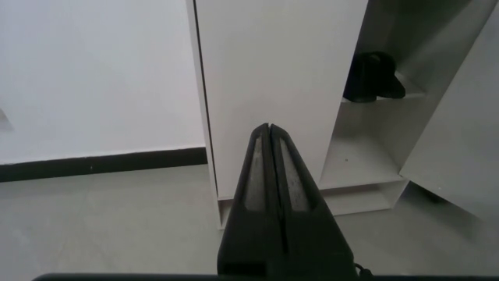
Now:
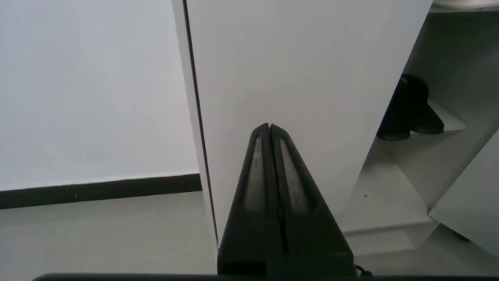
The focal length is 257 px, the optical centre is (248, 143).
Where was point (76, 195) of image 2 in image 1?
[92, 167]
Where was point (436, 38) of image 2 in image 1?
[401, 22]
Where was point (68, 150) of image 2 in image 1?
[86, 124]
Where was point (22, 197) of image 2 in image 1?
[44, 168]
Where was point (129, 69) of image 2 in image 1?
[141, 49]
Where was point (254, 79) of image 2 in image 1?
[246, 40]
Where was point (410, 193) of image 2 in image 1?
[385, 157]
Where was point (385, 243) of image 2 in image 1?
[365, 203]
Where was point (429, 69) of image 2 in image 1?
[397, 49]
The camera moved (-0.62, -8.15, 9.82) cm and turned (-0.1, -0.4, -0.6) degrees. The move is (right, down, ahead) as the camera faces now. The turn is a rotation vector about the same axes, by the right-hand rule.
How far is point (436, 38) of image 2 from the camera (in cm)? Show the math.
In image 1: (401, 22)
Lens distortion: small
Without the rotation = (401, 22) rotated by (0.1, 0.4, 0.6) degrees = (405, 23)
Parallax in x = 405 - 436 = -31 px
Pixels from centre = 405 - 248 = 157 px
Depth = (focal length * move right - pixels from centre * move ahead) / parallax = (257 * (-0.62) - 157 * 9.82) / (-31) = (-159.34 - 1541.74) / (-31) = -1701.08 / (-31) = 54.9 cm
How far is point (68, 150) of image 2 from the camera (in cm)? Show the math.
In image 1: (86, 124)
Lens distortion: small
Without the rotation = (86, 124) rotated by (0.1, 0.4, 0.6) degrees = (89, 122)
Parallax in y = 122 - 150 = -28 px
Pixels from centre = 122 - 143 = -21 px
Depth = (focal length * move down - pixels from centre * move ahead) / parallax = (257 * (-8.15) - (-21) * 9.82) / (-28) = (-2094.55 - (-206.22)) / (-28) = -1888.33 / (-28) = 67.4 cm
